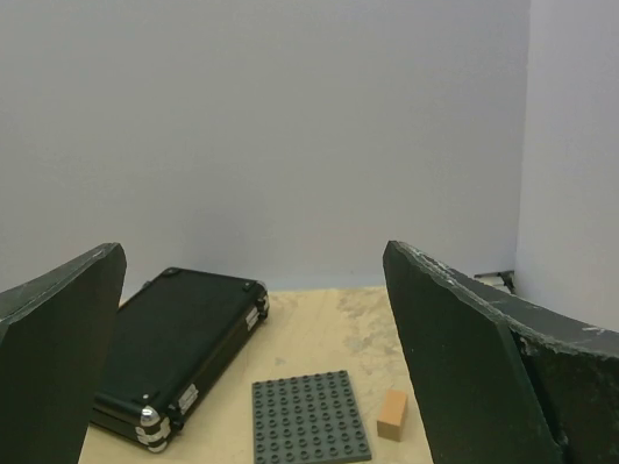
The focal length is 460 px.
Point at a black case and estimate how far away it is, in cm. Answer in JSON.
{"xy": [175, 344], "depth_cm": 62.3}
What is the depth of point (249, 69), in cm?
70.6
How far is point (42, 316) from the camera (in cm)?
9.4
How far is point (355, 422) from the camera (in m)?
0.522
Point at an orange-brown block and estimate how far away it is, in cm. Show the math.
Pixel: (392, 414)
Edge pixels: (387, 438), (395, 389)
Apparent size = √((395 − 387)² + (438 − 389)²) = 50 px
Actual size ≈ 5.5 cm
Distance = focal length × actual size / apparent size = 460 × 5.5 / 50 = 50.6 cm
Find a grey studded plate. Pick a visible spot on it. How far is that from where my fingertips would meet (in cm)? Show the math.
Where the fingertips would meet: at (251, 251), depth ≈ 14.9 cm
Grey studded plate: at (307, 418), depth ≈ 54.0 cm
Ahead = object depth − fingertip depth = 54.0 − 14.9 = 39.1 cm
Right of the fingertips ≈ 6.3 cm
Down from the fingertips ≈ 24.5 cm
Distance = √(ahead² + right² + down²) = √(39.1² + 6.3² + 24.5²) = 46.6 cm
